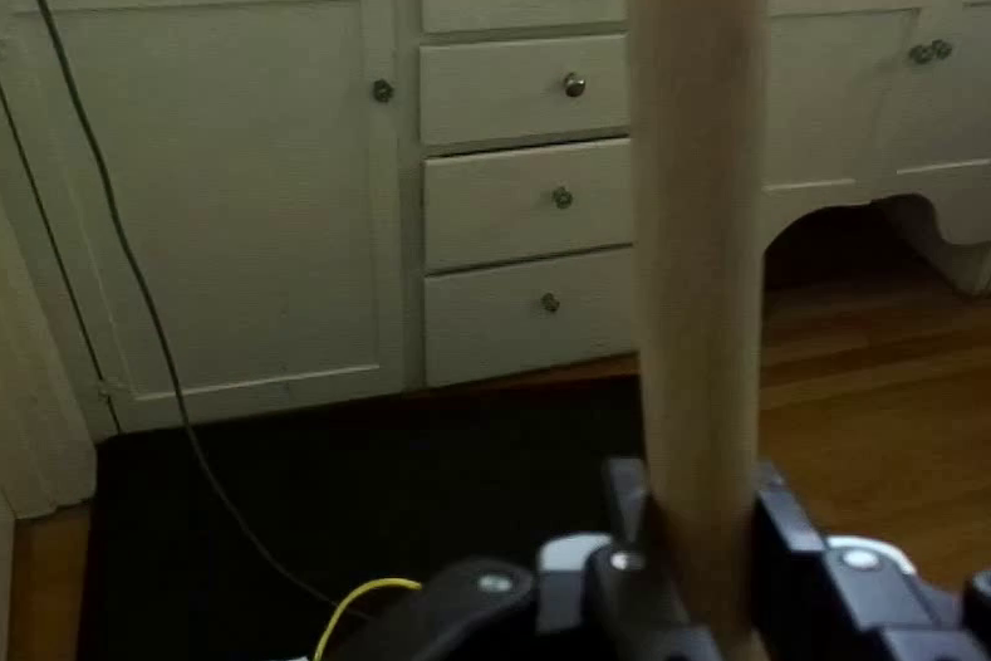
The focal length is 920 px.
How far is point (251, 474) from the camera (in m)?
1.535
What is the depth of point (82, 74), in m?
1.148
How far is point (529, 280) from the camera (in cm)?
159.6
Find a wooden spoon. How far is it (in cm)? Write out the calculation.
Pixel: (698, 244)
Edge pixels: (638, 345), (759, 340)
Size in pixels = sqrt((759 - 638)^2 + (345 - 340)^2) = 121 px
Real size ≈ 1.7 cm
Distance = focal length * real size / size in pixels = 920 * 1.7 / 121 = 12.9 cm
